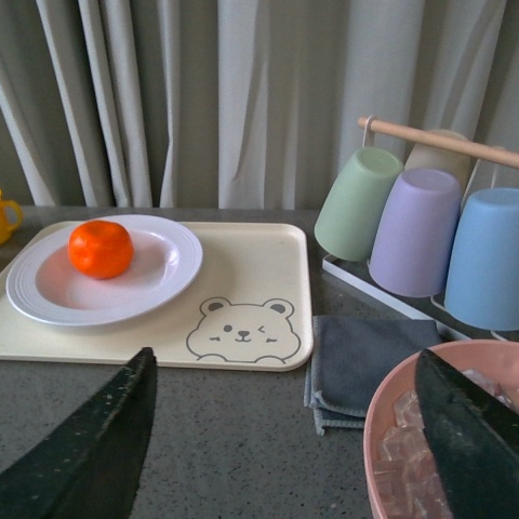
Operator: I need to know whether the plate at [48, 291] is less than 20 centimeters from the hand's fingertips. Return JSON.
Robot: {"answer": false}
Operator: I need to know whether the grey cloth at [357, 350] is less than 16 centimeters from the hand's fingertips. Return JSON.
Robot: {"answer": false}
